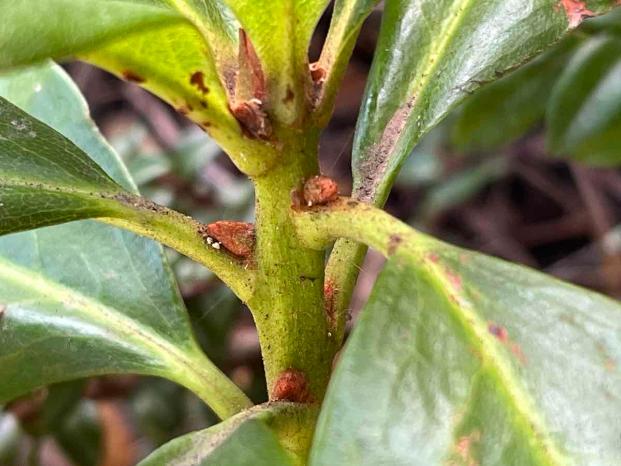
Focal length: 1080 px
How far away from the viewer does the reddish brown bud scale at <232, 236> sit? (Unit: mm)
96

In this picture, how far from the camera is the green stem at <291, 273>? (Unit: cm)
9

